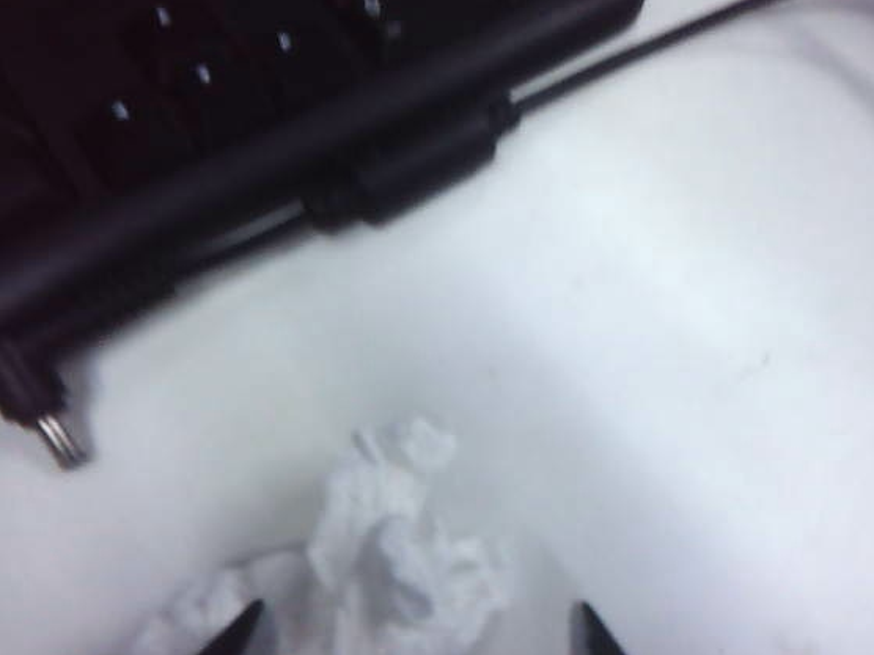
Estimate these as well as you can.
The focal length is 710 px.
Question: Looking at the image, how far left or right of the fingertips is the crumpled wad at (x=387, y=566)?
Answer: left 0.006m

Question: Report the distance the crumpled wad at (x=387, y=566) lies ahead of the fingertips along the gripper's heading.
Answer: 0.012m

